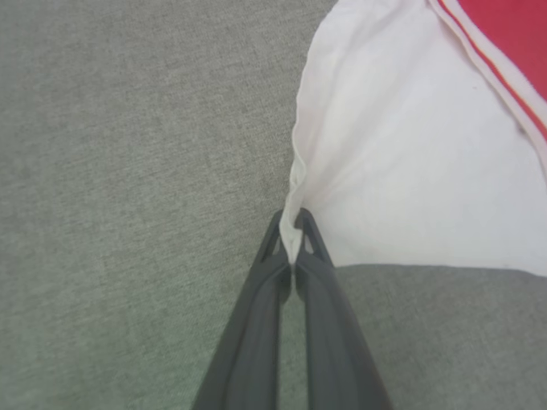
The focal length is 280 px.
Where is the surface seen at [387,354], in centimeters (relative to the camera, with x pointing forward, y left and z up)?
(10.5, -4.4, -5.9)

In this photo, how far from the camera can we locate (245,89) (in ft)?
0.435

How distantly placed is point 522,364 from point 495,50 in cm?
14.4

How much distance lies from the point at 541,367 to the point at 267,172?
142mm

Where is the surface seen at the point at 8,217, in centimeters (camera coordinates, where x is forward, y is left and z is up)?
(13.0, 11.6, -0.5)

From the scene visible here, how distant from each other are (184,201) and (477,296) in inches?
5.09

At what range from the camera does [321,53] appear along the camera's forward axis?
0.414 ft

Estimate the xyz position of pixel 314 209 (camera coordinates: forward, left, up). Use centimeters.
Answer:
(11.2, -1.7, -0.2)

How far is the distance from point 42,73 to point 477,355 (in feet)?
0.800

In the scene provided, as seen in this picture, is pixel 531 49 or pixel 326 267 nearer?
pixel 326 267

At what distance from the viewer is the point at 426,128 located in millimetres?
116

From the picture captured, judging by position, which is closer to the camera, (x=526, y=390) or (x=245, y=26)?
(x=526, y=390)

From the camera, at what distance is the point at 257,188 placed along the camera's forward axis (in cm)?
12.1

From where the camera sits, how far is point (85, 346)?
11.5cm

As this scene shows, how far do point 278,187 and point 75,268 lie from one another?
0.089 m

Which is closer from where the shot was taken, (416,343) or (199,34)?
(416,343)

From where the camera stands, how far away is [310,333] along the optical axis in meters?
0.064

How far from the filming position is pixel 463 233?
109 mm

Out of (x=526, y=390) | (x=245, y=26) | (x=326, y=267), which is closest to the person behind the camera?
(x=326, y=267)

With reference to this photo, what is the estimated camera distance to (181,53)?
142 millimetres

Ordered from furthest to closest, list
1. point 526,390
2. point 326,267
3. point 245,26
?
point 245,26, point 526,390, point 326,267

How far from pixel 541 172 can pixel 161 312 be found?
0.172m

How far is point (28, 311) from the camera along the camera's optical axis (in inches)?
4.74
